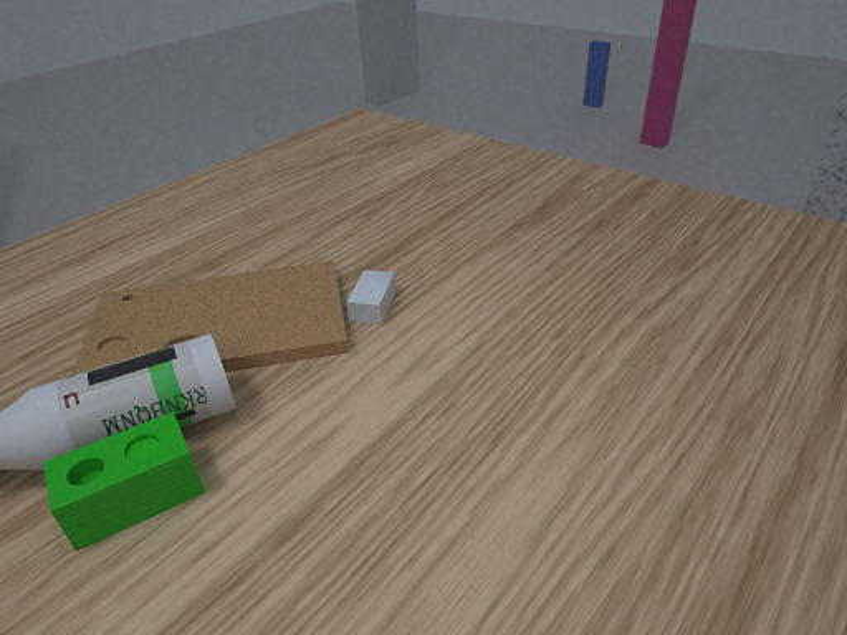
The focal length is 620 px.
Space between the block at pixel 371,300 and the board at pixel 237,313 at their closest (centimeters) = 0.4 cm
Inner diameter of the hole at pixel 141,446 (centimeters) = 1.9 cm
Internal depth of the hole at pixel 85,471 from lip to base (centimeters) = 1.1 cm
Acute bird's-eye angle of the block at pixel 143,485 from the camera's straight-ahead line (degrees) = 60 degrees
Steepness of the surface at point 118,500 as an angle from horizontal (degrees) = 90 degrees
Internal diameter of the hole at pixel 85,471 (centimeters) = 1.9 cm
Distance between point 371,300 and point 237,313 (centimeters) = 10.8 cm
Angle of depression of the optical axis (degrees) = 36 degrees
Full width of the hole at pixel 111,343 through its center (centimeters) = 2.0 cm
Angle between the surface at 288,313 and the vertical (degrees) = 90 degrees
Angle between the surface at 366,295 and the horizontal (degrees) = 2 degrees
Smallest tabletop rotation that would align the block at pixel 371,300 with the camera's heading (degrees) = 14 degrees
